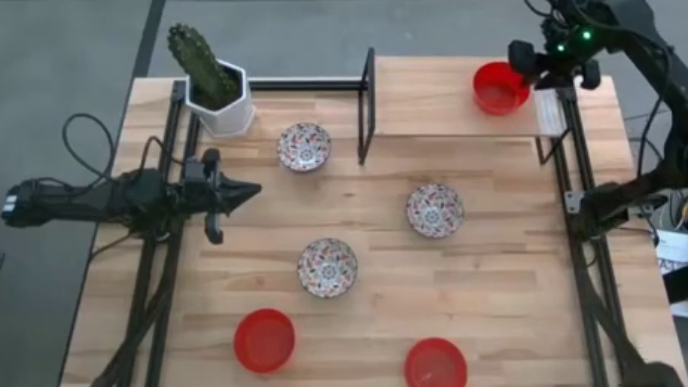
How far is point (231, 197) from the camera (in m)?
0.865
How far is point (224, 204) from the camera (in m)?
0.849
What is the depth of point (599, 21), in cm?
71.1
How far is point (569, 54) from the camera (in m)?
0.812
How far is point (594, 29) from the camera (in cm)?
73.1
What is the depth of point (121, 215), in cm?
81.9
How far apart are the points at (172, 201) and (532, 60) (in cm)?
68.9
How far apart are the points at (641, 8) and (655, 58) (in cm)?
8.5
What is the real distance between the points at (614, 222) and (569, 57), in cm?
36.4
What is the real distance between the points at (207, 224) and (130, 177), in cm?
14.6
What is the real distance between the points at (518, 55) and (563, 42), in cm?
7.6
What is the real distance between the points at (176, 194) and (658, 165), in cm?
79.5
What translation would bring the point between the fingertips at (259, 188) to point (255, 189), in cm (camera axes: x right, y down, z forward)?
-0.6, 0.2, -1.0
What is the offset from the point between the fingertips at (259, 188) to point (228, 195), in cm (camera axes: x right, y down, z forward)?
-5.0, 1.1, -3.4
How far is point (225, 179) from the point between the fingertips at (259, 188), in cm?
6.5
